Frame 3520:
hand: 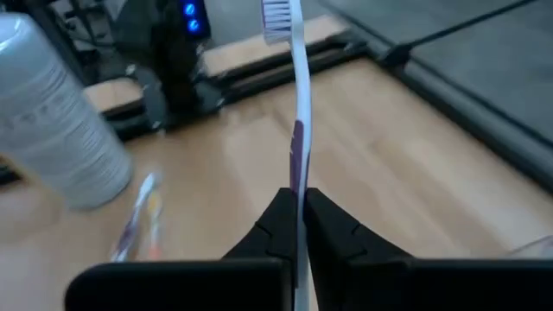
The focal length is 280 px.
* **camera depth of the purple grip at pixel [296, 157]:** 10.5 centimeters
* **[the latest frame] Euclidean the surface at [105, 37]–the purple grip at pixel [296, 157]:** 258.5 centimeters
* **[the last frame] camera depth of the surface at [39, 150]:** 28.3 centimeters
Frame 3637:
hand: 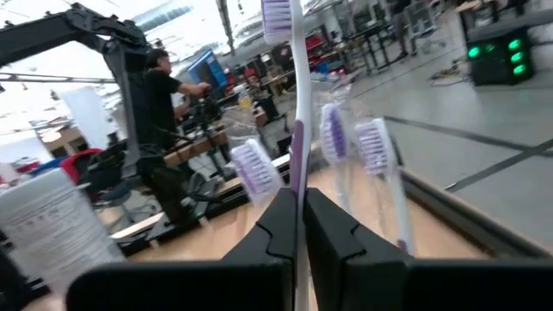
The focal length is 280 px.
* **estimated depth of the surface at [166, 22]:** 490.5 centimeters
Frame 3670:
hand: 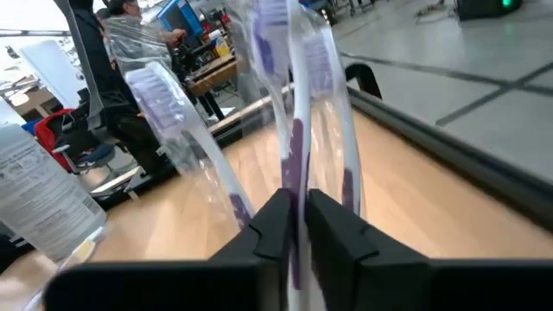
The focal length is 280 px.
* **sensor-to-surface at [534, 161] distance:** 118.7 centimeters
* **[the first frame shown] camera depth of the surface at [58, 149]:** 29.4 centimeters
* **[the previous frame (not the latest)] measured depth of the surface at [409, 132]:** 269.3 centimeters
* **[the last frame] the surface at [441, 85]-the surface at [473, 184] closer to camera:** the surface at [473, 184]
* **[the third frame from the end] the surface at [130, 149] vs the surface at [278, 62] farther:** the surface at [278, 62]
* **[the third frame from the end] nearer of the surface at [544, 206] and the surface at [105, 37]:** the surface at [544, 206]
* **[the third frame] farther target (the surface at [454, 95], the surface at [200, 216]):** the surface at [454, 95]
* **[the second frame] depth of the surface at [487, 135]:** 204.6 centimeters
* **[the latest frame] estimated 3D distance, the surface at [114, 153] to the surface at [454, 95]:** 365.6 centimeters
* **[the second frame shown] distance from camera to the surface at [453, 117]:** 258.6 centimeters
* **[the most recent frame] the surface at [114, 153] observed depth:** 351.7 centimeters
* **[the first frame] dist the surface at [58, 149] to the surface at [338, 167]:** 33.5 centimeters
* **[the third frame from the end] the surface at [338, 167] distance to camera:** 39.4 centimeters
